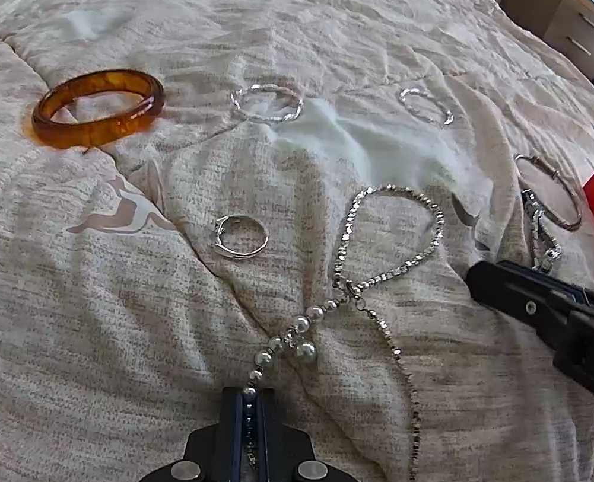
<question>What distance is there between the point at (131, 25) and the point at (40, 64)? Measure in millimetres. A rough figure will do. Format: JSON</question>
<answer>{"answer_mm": 81}</answer>
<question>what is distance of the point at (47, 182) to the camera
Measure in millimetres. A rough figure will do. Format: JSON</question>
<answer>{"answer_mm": 125}</answer>
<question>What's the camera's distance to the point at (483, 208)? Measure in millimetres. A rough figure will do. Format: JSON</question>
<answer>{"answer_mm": 176}</answer>
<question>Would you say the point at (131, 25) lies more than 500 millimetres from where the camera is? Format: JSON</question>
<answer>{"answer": false}</answer>
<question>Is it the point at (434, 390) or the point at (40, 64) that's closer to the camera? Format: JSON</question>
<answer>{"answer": "point at (434, 390)"}</answer>
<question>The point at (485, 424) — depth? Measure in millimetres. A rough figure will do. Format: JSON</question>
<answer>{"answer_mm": 112}</answer>
